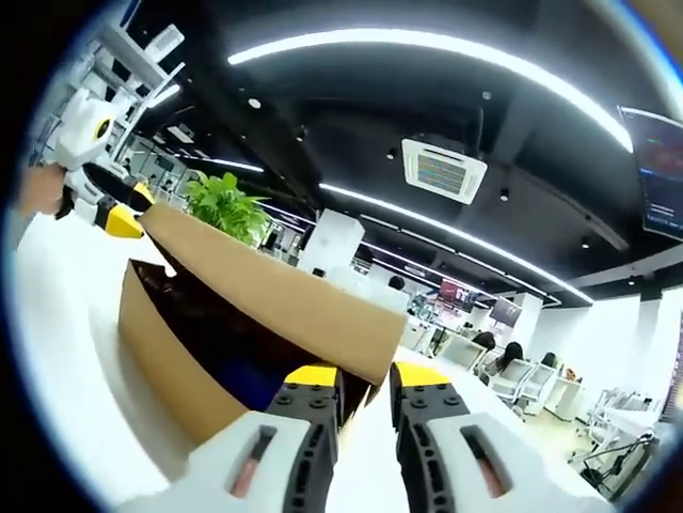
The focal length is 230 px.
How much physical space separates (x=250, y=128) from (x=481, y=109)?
11.655ft

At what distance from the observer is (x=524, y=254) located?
3.290m

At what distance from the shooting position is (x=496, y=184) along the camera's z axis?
2269 millimetres

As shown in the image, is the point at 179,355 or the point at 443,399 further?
the point at 179,355

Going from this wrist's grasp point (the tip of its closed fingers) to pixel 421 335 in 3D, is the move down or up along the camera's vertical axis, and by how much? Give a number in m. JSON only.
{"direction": "down", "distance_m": 0.947}

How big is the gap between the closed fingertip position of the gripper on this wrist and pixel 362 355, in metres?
0.035

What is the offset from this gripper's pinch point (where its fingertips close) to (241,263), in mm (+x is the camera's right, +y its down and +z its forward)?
(-87, -53, 3)

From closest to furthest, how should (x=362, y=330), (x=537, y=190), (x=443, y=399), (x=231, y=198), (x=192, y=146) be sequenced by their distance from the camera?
1. (x=443, y=399)
2. (x=362, y=330)
3. (x=231, y=198)
4. (x=537, y=190)
5. (x=192, y=146)

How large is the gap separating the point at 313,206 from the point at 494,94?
440.2cm

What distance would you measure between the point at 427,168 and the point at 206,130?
4.563m

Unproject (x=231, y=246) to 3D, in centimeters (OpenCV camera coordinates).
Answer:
(-9.1, -1.0, 14.1)

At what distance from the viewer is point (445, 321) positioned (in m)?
3.177

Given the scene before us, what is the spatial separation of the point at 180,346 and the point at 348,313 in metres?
0.125

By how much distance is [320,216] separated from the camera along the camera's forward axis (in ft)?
16.423

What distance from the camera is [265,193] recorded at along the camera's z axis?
192.02 inches

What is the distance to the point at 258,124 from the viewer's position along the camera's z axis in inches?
115.38

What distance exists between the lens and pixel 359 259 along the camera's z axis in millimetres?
4996

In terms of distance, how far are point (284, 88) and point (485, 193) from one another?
2906mm

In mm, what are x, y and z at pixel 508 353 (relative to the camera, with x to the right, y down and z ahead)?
(1605, 996, 1871)

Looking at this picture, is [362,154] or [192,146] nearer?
[362,154]

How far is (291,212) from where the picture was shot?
4.923 m

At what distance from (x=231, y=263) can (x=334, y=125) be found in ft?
9.730

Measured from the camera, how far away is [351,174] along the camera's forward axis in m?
3.542

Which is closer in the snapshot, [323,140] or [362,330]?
[362,330]

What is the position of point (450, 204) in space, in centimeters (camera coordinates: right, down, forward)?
(138.8, -84.1, 313.0)

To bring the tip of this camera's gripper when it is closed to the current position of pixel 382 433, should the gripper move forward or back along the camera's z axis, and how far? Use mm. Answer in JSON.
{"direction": "forward", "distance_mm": 118}

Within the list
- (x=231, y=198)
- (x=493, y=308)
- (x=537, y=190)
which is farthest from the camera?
(x=493, y=308)
